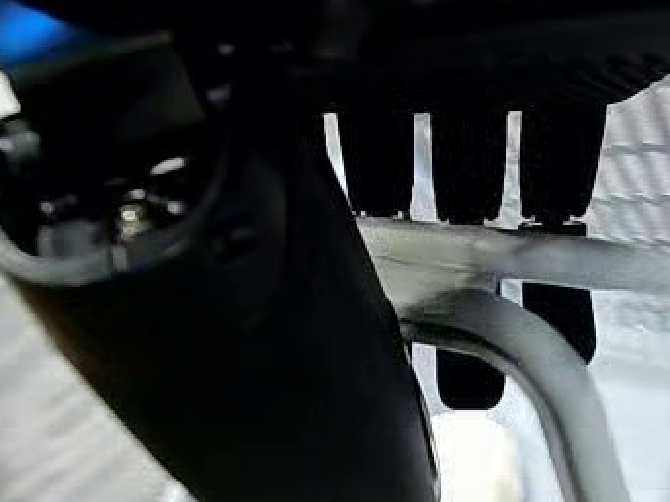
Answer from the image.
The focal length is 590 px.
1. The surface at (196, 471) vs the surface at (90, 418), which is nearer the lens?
The surface at (196, 471).
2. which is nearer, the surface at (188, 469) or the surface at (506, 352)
The surface at (188, 469).
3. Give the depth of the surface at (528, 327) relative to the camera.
0.097 m.
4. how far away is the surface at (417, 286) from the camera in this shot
0.109 m.
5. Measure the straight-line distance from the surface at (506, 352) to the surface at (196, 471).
0.052 m.
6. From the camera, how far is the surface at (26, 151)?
0.066 m.
